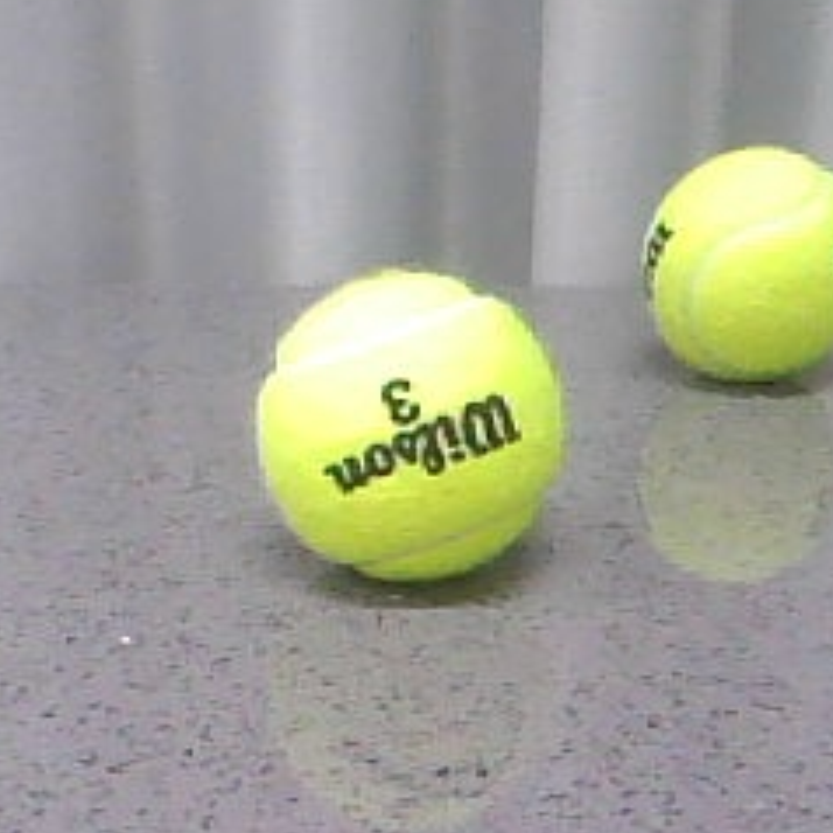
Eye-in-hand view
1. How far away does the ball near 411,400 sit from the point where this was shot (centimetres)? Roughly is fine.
36 centimetres, roughly.
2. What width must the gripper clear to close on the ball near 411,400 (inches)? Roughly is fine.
About 3 inches.
